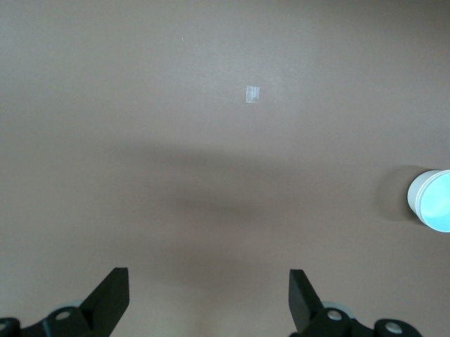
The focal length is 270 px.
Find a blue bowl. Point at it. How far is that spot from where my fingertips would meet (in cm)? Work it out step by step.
Where the fingertips would meet: pixel (210, 274), depth ≈ 16.4 cm
Blue bowl: pixel (439, 203), depth ≈ 50.7 cm
Forward = object depth - fingertip depth = 50.7 - 16.4 = 34.3 cm
Right of the fingertips ≈ 41.0 cm
Down from the fingertips ≈ -0.1 cm
Distance = sqrt(forward^2 + right^2 + down^2) = sqrt(34.3^2 + 41.0^2 + (-0.1)^2) = 53.5 cm
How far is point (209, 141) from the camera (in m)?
0.54
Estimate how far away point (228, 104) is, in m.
0.52
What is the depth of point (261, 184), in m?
0.56
